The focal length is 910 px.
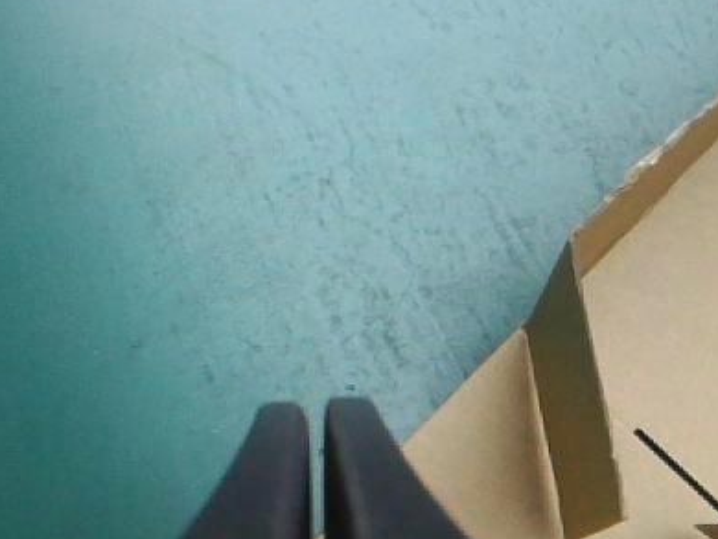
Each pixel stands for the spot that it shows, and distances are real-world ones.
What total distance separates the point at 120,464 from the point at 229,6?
8.48 inches

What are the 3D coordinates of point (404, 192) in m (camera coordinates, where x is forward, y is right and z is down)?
(0.399, 0.020, -0.034)

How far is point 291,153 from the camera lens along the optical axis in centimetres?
40.1

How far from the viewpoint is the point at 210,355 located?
0.369 metres

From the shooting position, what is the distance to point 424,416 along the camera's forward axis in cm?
36.8

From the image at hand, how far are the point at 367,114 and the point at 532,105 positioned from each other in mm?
76

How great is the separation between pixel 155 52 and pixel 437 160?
0.140 metres

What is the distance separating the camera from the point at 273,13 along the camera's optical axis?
425mm

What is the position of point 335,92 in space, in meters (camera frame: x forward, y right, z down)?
(0.413, -0.010, -0.081)

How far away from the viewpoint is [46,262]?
1.237 ft

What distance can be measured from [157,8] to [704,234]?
0.865ft

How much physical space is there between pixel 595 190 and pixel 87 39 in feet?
0.789

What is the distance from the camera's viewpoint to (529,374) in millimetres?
365

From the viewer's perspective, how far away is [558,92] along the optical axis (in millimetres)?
420

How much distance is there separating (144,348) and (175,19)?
15.9cm

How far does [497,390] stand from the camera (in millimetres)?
363

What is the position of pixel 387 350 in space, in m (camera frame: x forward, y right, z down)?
(0.375, 0.012, 0.033)

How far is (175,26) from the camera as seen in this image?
41.9 centimetres
